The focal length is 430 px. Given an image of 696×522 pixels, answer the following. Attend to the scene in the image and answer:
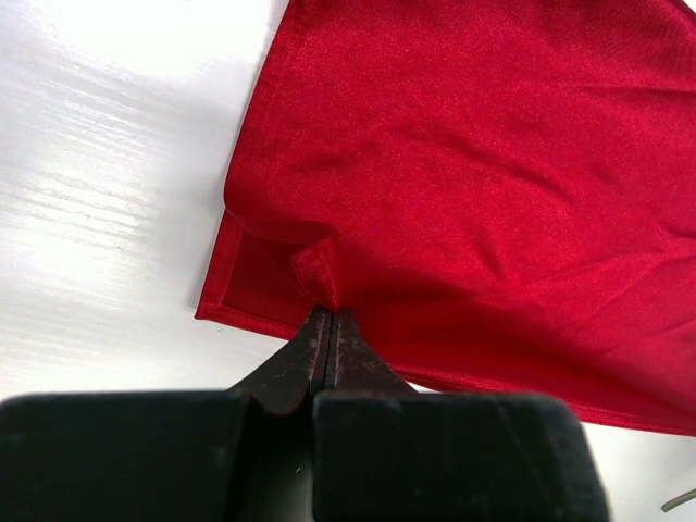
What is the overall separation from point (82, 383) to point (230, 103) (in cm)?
14.1

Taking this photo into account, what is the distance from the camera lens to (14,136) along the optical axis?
15.0cm

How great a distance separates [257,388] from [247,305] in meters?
0.128

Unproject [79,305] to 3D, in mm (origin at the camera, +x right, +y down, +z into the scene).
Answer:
(-115, 16, 179)

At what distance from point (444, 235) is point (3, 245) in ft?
0.627

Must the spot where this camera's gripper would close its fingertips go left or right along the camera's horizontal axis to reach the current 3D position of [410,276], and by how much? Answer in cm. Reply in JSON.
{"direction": "right", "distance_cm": 3.7}

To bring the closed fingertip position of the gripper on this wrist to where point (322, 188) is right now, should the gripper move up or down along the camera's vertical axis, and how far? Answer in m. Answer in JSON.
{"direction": "up", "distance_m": 0.052}

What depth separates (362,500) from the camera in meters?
0.029

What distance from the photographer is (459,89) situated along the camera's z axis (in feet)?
0.641

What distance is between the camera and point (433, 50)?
0.185 m

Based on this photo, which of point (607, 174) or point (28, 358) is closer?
point (28, 358)

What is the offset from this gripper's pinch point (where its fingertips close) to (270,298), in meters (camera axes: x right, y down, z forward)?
(-0.033, -0.001, 0.054)

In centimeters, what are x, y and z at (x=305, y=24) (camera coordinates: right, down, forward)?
(-1.8, -9.5, 16.5)

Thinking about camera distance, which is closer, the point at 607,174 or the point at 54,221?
the point at 54,221

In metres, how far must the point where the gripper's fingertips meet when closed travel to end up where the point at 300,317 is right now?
0.067

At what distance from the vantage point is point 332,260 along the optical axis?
202 mm

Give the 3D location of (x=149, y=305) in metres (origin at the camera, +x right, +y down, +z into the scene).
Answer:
(-0.089, 0.017, 0.188)

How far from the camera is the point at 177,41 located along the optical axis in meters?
0.154

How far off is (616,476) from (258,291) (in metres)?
0.366

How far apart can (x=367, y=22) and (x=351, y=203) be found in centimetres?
7.6

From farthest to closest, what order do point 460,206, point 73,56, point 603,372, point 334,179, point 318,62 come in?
1. point 603,372
2. point 460,206
3. point 334,179
4. point 318,62
5. point 73,56

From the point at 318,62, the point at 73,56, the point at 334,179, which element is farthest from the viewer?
the point at 334,179

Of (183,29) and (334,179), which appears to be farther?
(334,179)

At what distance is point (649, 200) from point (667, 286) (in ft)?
0.235

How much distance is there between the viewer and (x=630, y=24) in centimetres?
19.9

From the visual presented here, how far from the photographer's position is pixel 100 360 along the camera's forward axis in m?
0.190

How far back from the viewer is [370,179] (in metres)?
0.199
